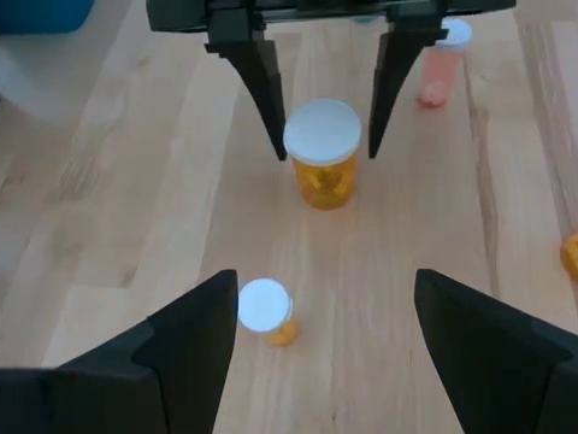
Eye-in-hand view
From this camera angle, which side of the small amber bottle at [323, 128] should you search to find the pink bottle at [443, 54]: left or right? Right
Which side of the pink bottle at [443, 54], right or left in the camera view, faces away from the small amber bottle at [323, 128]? Right
